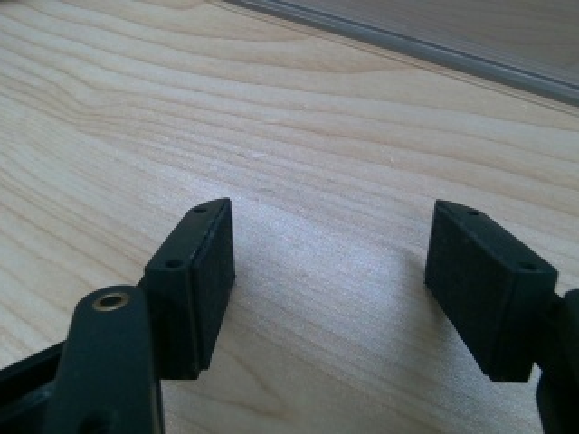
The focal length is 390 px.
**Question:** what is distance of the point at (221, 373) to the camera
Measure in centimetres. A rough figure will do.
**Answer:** 10

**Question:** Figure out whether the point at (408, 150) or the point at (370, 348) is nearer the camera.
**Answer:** point at (370, 348)

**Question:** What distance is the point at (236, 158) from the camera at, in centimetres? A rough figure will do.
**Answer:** 13

